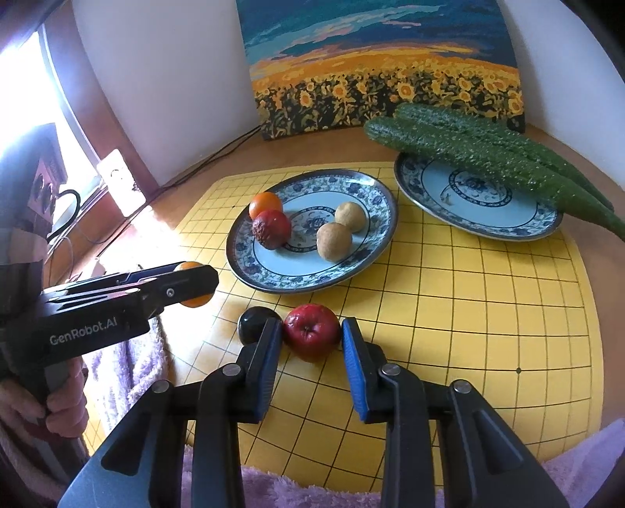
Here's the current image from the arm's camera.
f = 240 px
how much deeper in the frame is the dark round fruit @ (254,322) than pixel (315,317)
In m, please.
The depth gap between pixel (315,317) and the farther dark round fruit @ (254,322) is 0.020 m.

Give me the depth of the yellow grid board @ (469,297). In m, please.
From the look of it, the yellow grid board @ (469,297) is 0.129 m from the camera.

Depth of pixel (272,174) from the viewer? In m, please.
Pixel (272,174) is at a depth of 0.304 m.

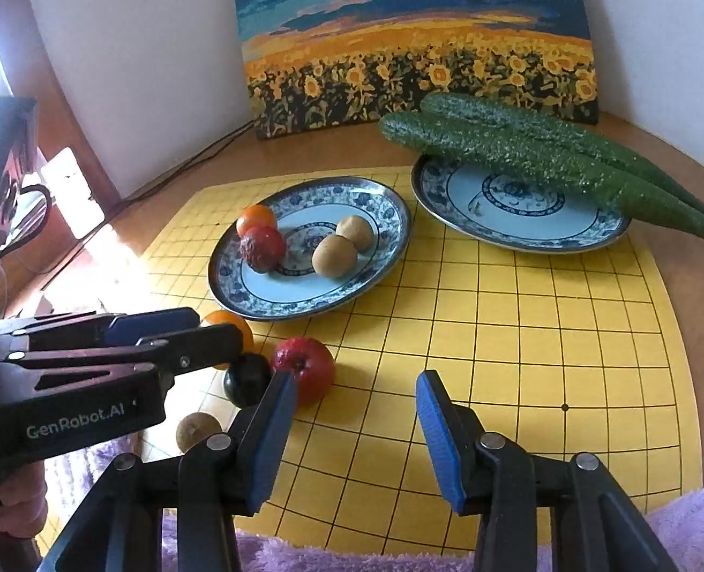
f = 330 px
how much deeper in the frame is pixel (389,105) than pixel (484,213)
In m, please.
The depth gap between pixel (484,213) and the farther pixel (389,105) is 0.169 m.

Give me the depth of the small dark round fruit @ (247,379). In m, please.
From the look of it, the small dark round fruit @ (247,379) is 0.145 m from the camera.

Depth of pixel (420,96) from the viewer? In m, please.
Pixel (420,96) is at a depth of 0.366 m.

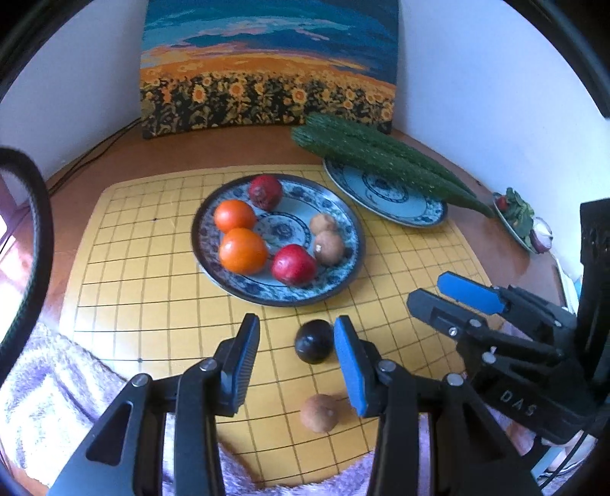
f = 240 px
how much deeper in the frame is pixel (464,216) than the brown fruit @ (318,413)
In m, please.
The depth gap between the brown fruit @ (318,413) and the farther pixel (464,216) is 0.189 m.

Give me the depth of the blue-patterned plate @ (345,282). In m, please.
From the look of it, the blue-patterned plate @ (345,282) is 0.170 m from the camera.

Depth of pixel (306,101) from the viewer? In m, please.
Pixel (306,101) is at a depth of 0.346 m.

